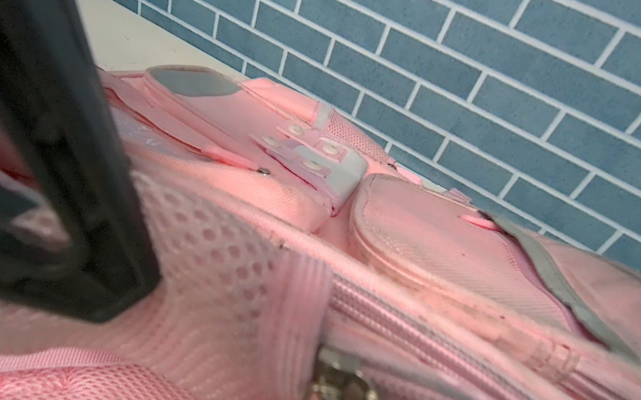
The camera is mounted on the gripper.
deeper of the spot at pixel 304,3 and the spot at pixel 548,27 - The spot at pixel 304,3.
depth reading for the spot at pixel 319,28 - 532 mm.
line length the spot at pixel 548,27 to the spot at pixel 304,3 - 287 mm.
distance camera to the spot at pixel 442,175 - 534 mm.
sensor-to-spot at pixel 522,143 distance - 481 mm.
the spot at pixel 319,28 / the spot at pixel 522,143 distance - 290 mm.
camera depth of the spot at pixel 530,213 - 507 mm.
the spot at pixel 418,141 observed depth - 532 mm.
